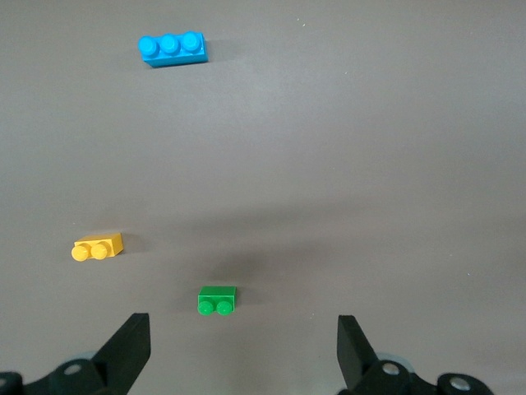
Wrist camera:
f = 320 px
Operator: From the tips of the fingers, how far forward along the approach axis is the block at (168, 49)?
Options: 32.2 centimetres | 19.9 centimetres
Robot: 32.2 centimetres
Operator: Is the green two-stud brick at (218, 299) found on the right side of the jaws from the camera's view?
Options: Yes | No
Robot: No
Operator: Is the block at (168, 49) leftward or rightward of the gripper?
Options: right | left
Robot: left
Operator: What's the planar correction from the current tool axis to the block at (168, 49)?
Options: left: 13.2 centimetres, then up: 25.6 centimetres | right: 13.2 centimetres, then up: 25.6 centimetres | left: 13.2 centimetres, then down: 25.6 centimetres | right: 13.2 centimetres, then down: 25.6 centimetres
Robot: left: 13.2 centimetres, then up: 25.6 centimetres
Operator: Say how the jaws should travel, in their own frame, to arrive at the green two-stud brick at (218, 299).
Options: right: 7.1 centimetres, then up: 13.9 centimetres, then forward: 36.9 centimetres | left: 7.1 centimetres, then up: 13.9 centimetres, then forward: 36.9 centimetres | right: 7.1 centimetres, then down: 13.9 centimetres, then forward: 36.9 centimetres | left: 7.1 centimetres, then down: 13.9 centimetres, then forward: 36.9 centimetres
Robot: left: 7.1 centimetres, then down: 13.9 centimetres, then forward: 36.9 centimetres
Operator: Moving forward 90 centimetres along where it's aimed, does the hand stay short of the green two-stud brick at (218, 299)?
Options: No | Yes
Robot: No
